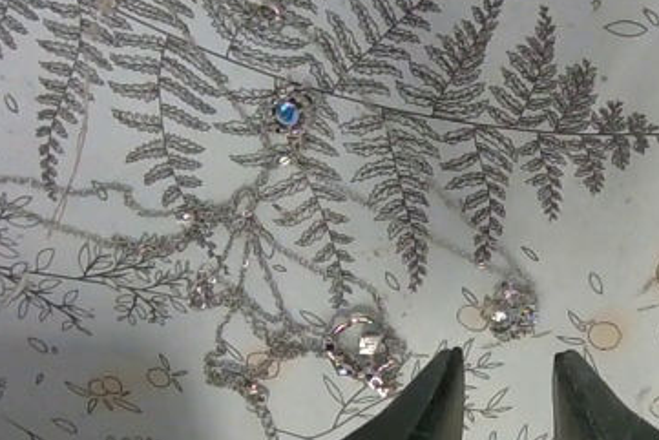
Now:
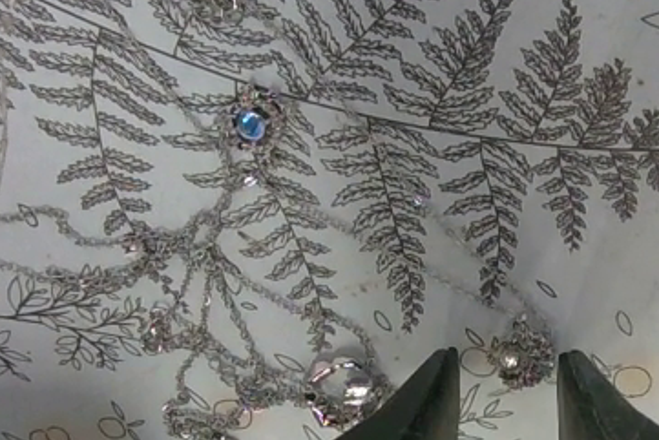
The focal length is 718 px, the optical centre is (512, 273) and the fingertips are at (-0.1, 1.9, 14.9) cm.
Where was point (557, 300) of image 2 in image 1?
[539, 263]
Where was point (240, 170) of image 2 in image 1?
[276, 152]
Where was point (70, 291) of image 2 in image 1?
[130, 255]
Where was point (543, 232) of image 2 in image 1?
[526, 204]
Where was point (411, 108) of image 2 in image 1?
[418, 100]
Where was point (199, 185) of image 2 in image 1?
[242, 164]
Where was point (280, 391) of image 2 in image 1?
[304, 343]
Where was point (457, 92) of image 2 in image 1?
[455, 87]
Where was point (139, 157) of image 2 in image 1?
[194, 141]
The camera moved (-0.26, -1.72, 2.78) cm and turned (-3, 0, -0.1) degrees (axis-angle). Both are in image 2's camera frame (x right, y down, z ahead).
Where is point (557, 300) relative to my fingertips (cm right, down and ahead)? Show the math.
Match in image 1: (539, 263)
Lens distortion: small
Without the rotation = (539, 263) rotated by (3, 0, 0.1) degrees = (539, 225)
Parallax in y = 225 − 300 = -75 px
Pixels from centre = 225 − 273 = -48 px
Depth = (focal length × move down − pixels from centre × move ahead) / parallax = (718 × (-1.72) − (-48) × 2.78) / (-75) = (-1234.96 − (-133.44)) / (-75) = -1101.52 / (-75) = 14.7 cm
Right of the camera = (x − centre x) × depth / focal length = (557 − 512) × 14.7 / 718 = 0.9 cm
Down from the camera = (y − centre y) × depth / focal length = (300 − 273) × 14.7 / 718 = 0.6 cm
Offset = (right, down, depth) − fingertips = (0.9, 0.6, 14.7) − (-0.1, 1.9, 14.9) = (1.0, -1.3, -0.2) cm
Between the fingers? maybe
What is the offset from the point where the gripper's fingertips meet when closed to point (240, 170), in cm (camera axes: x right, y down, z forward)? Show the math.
Match in image 1: (276, 152)
Lens distortion: small
Without the rotation = (276, 152) rotated by (3, 0, 0.1) degrees = (274, 113)
Parallax in y = 113 − 170 = -57 px
Pixels from centre = 113 − 273 = -160 px
Depth = (focal length × move down − pixels from centre × move ahead) / parallax = (718 × (-1.72) − (-160) × 2.78) / (-57) = (-1234.96 − (-444.8)) / (-57) = -790.16 / (-57) = 13.9 cm
Right of the camera = (x − centre x) × depth / focal length = (240 − 512) × 13.9 / 718 = -5.3 cm
Down from the camera = (y − centre y) × depth / focal length = (170 − 273) × 13.9 / 718 = -2.0 cm
Offset = (right, down, depth) − fingertips = (-5.3, -2.0, 13.9) − (-0.1, 1.9, 14.9) = (-5.2, -3.9, -1.0) cm
Between the fingers? no
